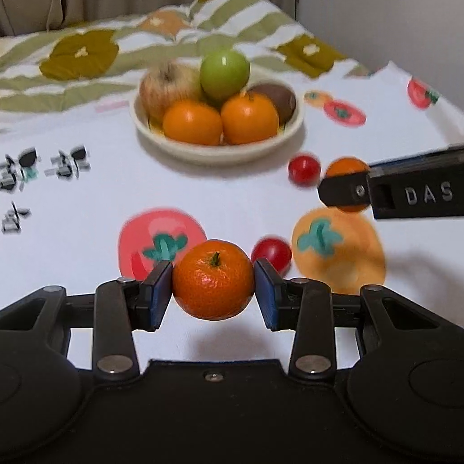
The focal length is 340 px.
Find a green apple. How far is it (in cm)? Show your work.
Position in the image: (224, 69)
Edge pixels: (200, 75), (249, 75)
Apparent span = 249 - 200 = 49 px
True span ~ 5.1 cm
Depth = focal length * true span / apparent span = 340 * 5.1 / 49 = 35.4 cm
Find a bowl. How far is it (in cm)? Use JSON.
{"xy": [195, 154], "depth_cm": 31.3}
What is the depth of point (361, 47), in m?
1.092
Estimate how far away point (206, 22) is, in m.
1.120
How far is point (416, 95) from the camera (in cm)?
44.5
